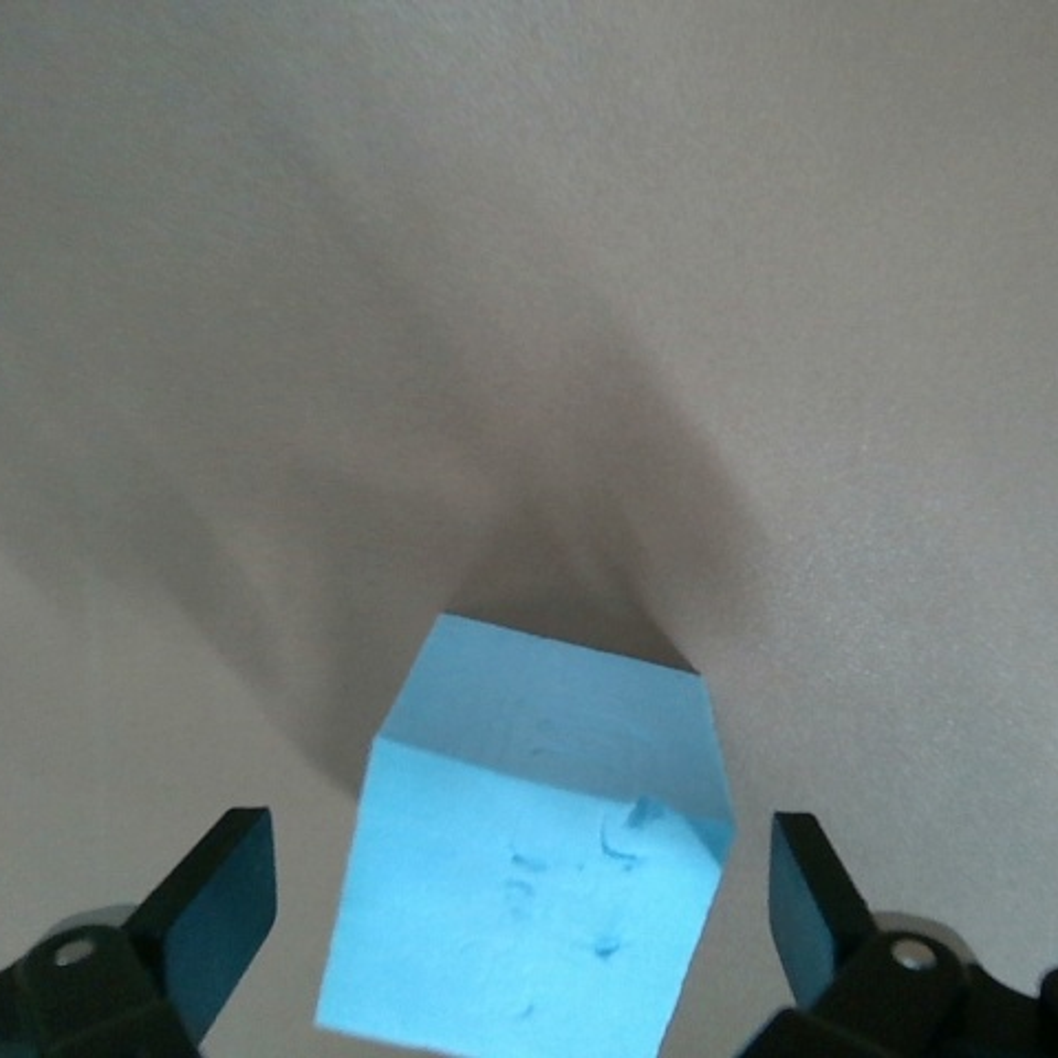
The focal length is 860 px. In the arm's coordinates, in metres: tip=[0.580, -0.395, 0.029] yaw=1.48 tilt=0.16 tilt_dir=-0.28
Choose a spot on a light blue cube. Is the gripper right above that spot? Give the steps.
Light blue cube: pixel (527, 860)
Spot straight below the gripper: (521, 861)
Error right in the image ≈ 0.004 m
Error up in the image ≈ 0.015 m
Image right, in the arm's axes = (cos(yaw), sin(yaw)) = (cos(1.48), sin(1.48)) = (0.091, 0.996)
Image up, in the arm's axes = (-sin(yaw), cos(yaw)) = (-0.996, 0.091)
Move = error right · image right + error up · image up = 0.004 · (0.091, 0.996) + 0.015 · (-0.996, 0.091) = (-0.015, 0.005) m
Target = tip + move = (0.580, -0.395) + (-0.015, 0.005) = (0.565, -0.390) m
Length of the move = √((-0.015)² + 0.005²) = 0.016 m
Lined up (within 0.02 m)? 0.016 < 0.02, so yes
